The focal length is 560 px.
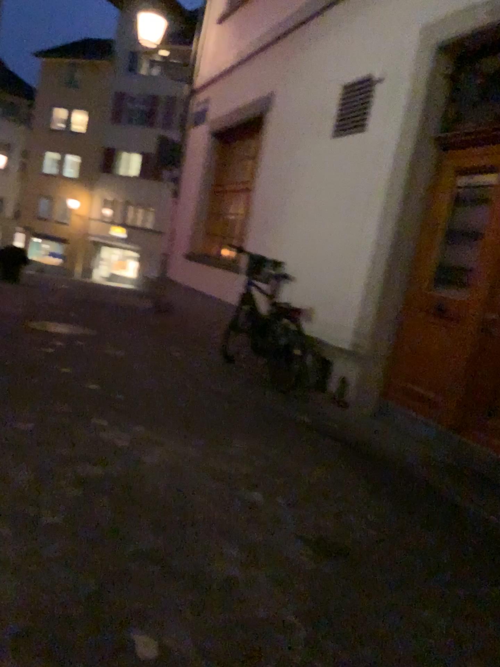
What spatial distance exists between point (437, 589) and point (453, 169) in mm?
2971

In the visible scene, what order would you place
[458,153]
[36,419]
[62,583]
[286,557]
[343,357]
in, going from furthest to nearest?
[343,357] > [458,153] > [36,419] > [286,557] > [62,583]

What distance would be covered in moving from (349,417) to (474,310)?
48.3 inches

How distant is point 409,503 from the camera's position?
3008mm

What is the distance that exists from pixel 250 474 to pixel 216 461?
22cm

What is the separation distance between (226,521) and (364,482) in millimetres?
1045

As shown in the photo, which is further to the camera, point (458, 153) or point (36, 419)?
point (458, 153)

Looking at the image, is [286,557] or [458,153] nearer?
[286,557]

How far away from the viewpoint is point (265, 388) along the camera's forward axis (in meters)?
4.87

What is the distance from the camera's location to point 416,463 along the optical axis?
11.7 feet

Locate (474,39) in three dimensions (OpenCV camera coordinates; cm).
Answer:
(156, -200, 388)

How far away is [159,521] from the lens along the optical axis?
2.37 m

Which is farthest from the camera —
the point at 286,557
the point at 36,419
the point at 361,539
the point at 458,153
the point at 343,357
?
the point at 343,357

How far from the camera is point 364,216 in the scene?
436cm

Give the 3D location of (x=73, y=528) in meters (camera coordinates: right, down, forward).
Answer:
(-0.69, 0.80, 2.19)

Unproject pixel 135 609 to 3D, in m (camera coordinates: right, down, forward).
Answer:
(-0.37, 0.91, 1.80)

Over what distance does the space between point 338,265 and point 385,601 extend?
298 cm

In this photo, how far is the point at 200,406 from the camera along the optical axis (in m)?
4.08

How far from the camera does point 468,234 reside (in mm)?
3967

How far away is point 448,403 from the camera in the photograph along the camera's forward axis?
12.9 ft

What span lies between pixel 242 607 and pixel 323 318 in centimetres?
304

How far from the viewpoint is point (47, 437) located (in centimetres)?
300

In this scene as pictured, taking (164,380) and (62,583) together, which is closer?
(62,583)
